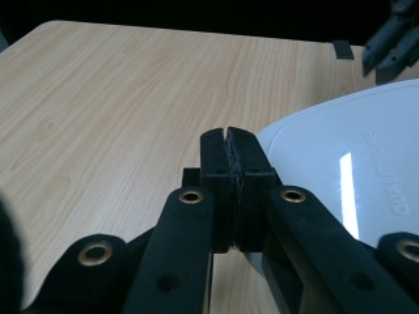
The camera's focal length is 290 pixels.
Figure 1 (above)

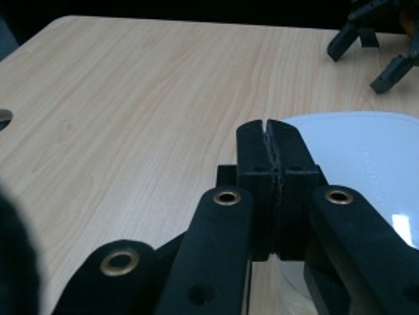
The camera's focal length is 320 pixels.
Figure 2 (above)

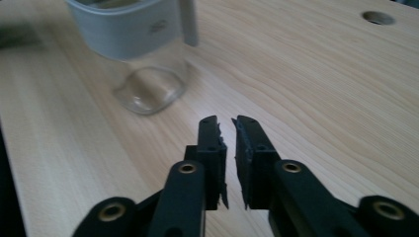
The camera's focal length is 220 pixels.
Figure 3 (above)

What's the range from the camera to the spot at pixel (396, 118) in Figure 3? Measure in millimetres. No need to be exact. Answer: 217mm
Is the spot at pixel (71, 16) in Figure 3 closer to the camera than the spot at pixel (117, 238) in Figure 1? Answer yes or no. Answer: no
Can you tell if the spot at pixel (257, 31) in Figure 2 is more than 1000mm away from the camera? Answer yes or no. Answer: no
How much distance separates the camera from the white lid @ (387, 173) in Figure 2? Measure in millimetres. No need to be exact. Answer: 230mm
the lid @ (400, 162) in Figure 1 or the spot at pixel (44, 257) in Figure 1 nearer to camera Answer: the lid @ (400, 162) in Figure 1
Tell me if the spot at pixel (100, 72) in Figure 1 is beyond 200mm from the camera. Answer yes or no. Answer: yes
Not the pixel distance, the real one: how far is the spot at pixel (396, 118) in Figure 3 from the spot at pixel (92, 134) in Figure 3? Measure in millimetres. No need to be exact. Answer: 303mm
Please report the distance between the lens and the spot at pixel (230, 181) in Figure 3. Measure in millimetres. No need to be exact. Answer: 175mm
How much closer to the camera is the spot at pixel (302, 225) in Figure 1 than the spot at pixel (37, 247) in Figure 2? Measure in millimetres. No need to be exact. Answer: 199mm
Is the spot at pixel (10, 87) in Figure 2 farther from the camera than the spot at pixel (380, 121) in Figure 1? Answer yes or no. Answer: yes
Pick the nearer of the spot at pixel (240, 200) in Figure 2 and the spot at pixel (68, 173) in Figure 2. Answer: the spot at pixel (240, 200) in Figure 2
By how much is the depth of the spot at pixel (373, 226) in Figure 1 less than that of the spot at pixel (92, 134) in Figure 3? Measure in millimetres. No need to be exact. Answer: 106mm
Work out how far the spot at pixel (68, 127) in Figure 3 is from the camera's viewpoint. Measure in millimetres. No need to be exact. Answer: 210mm
